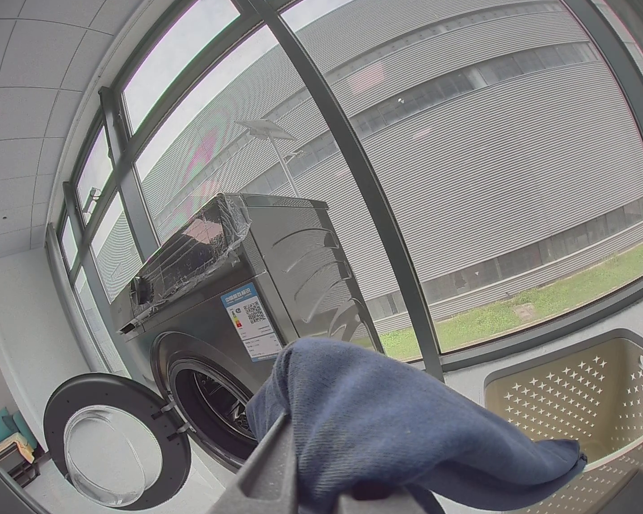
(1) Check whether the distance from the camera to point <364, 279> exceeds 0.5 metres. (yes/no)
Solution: Yes
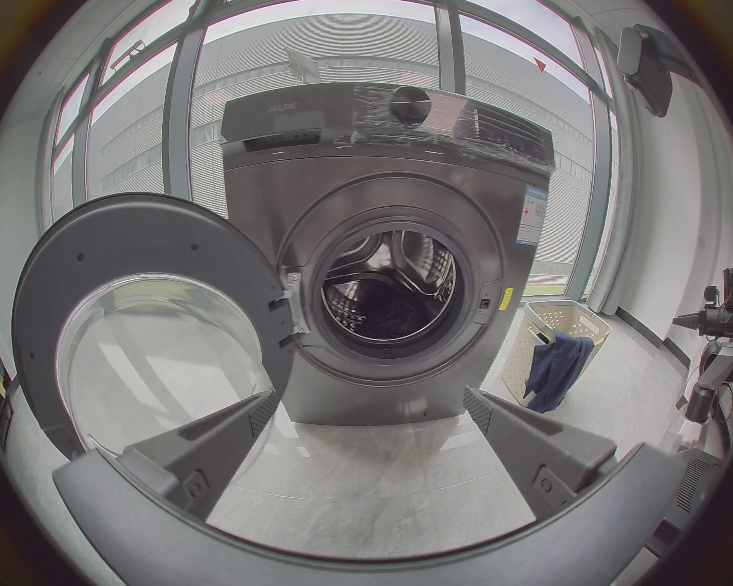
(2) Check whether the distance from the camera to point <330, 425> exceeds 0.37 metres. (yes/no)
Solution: Yes
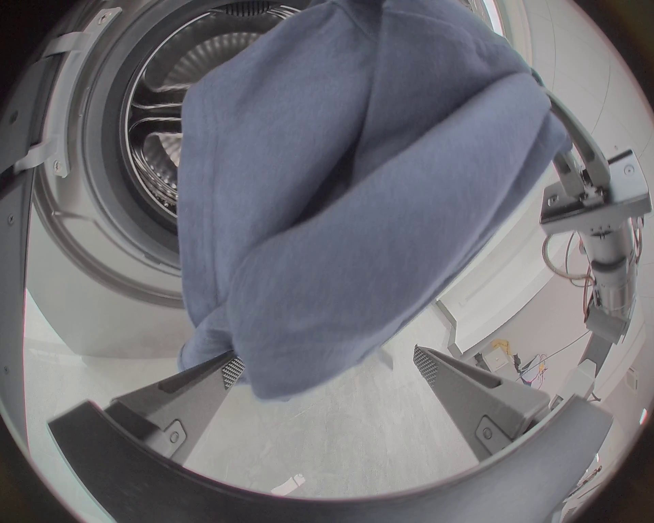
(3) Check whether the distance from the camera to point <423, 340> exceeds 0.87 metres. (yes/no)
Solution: Yes
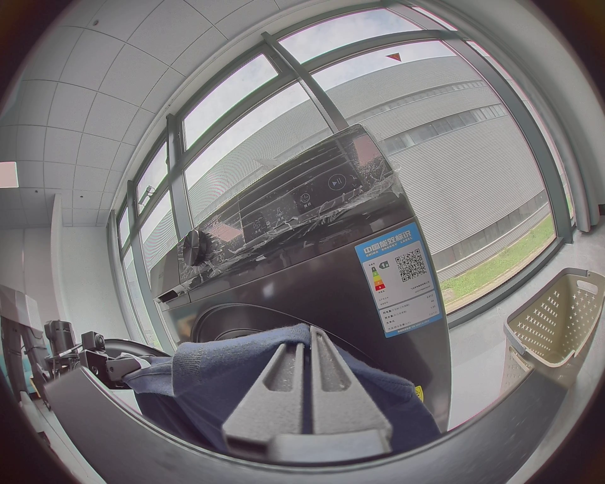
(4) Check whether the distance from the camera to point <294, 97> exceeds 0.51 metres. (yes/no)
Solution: Yes
